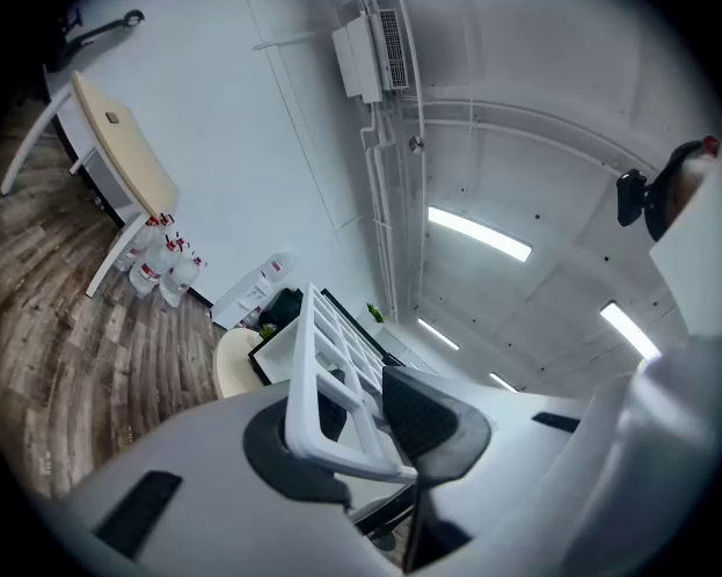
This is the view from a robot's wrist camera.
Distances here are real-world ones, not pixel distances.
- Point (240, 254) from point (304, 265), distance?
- 1.01 m
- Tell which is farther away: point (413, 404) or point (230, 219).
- Point (230, 219)
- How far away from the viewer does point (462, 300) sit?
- 3.90 m
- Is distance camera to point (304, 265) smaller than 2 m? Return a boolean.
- False
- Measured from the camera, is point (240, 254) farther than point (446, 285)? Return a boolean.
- False
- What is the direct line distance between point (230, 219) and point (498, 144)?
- 3.31 m
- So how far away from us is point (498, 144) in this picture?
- 1.40 m
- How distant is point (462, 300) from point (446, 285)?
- 0.55 m
